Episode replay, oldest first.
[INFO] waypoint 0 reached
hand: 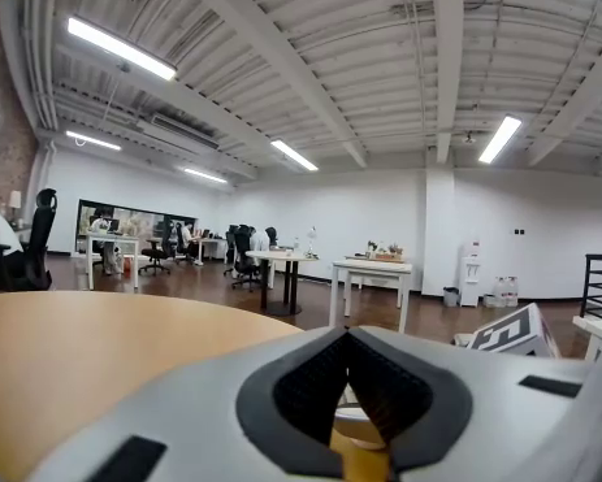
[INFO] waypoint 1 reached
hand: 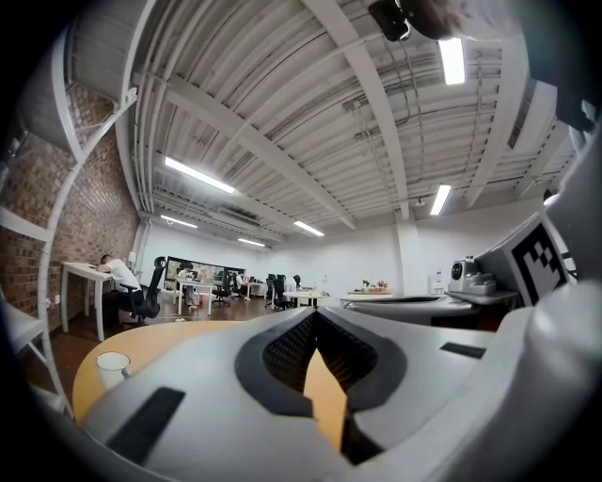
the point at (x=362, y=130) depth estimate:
5.0 ft
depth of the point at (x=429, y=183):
7.6 ft
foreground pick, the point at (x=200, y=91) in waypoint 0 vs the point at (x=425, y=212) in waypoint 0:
the point at (x=200, y=91) in waypoint 0
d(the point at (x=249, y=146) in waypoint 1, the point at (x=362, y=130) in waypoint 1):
4.8 ft
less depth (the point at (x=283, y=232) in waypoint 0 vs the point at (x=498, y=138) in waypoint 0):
the point at (x=498, y=138) in waypoint 0
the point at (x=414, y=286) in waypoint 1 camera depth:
9.8 ft
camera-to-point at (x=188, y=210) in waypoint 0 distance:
15.3 ft
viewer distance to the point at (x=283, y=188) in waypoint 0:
15.0 ft
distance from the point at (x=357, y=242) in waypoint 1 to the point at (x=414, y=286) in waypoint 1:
6.5 ft
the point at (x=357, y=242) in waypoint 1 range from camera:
13.6 ft
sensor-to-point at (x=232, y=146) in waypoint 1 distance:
5.9 ft
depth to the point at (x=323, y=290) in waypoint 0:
10.8 ft
